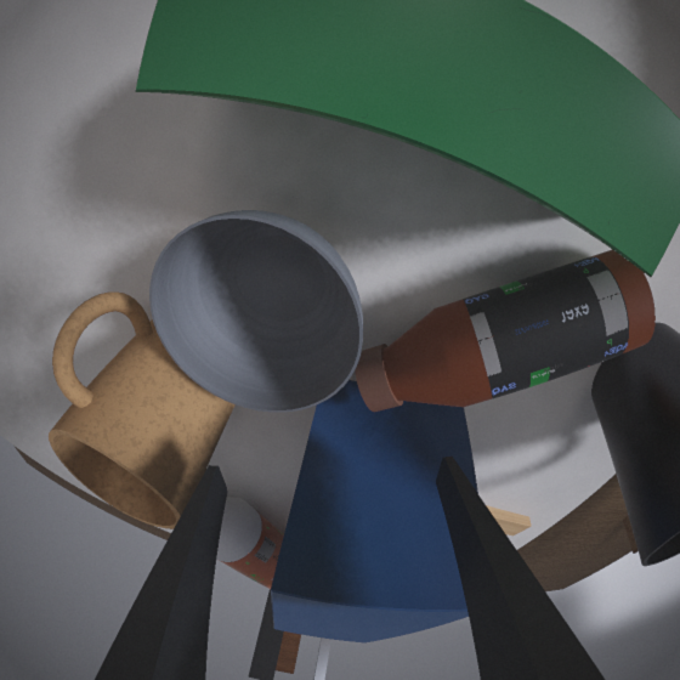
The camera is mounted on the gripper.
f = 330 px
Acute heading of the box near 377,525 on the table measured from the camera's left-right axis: 81 deg
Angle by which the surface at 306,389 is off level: 80 deg
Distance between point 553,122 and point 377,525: 14.5 cm
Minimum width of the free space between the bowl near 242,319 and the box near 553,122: 3.4 cm
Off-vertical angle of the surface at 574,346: 81 deg
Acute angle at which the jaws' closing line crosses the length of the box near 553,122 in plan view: 17 deg
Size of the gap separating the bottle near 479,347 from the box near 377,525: 0.9 cm
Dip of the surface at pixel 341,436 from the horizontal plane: 90 deg
